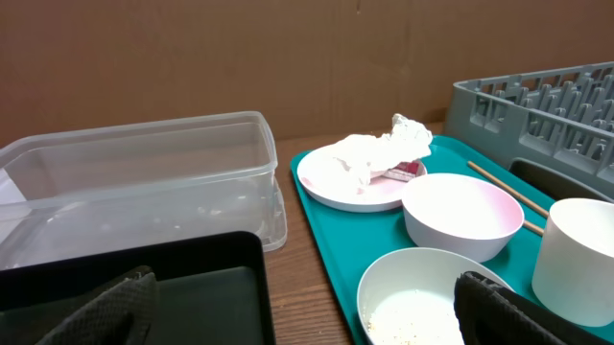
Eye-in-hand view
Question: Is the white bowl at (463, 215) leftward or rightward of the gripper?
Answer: right

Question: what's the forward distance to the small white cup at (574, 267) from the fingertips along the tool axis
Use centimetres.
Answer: 10.4 cm

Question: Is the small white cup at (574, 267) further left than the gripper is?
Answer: no

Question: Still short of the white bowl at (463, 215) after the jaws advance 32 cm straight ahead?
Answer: no

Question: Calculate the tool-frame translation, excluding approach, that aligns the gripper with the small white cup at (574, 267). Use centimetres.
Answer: right 19.8 cm, down 9.1 cm

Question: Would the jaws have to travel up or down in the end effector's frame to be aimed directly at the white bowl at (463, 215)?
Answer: down

